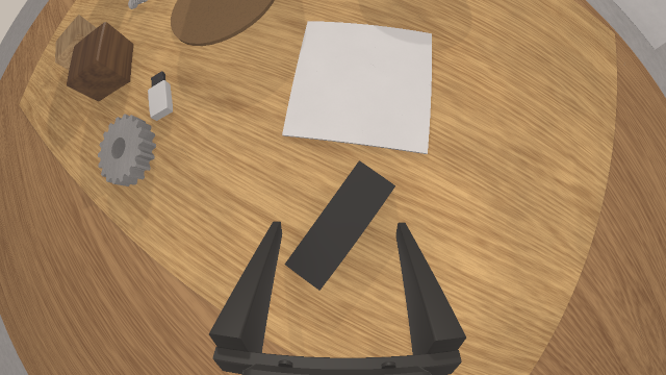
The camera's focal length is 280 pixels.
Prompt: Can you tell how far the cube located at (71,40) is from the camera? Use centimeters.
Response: Approximately 16.6 cm.

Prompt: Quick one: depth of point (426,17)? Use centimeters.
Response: 17.5 cm.

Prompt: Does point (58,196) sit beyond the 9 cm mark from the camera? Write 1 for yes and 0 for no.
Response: 1

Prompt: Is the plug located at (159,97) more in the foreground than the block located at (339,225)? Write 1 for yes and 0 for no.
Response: 0

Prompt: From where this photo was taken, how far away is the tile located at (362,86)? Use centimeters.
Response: Estimated at 17.0 cm.

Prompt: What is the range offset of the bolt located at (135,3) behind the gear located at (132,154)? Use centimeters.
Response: The gap is 3.6 cm.

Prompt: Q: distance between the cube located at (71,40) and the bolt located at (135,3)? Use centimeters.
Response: It comes to 7.8 cm.

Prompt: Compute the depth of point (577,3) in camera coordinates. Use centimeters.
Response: That's 16.6 cm.

